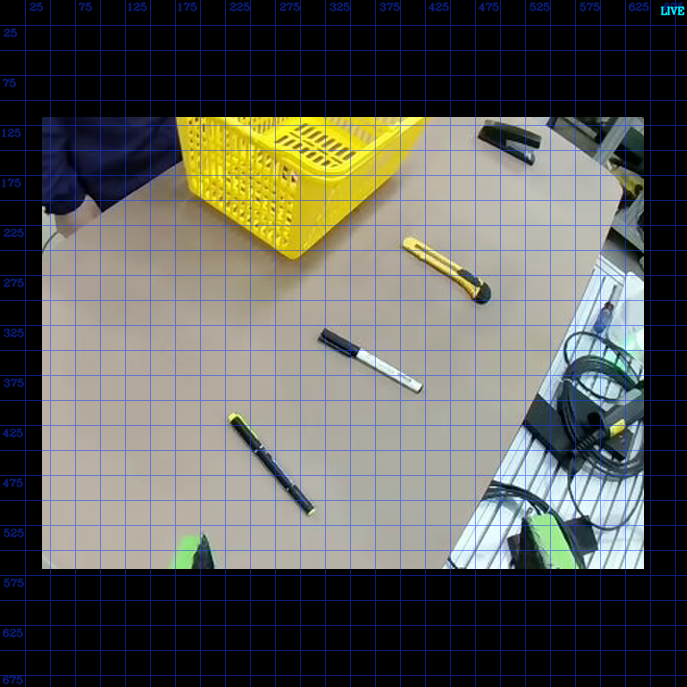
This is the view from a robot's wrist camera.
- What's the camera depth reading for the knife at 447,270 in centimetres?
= 76.5
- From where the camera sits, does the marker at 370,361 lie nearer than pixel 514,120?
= Yes.
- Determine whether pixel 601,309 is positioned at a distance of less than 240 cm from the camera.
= Yes.
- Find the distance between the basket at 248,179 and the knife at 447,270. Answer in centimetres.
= 30.6
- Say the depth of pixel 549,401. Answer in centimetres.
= 88.2
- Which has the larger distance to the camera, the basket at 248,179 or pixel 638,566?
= pixel 638,566
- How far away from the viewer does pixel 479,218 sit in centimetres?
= 85.9
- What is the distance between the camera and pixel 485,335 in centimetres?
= 73.0
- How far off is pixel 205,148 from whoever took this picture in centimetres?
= 62.4
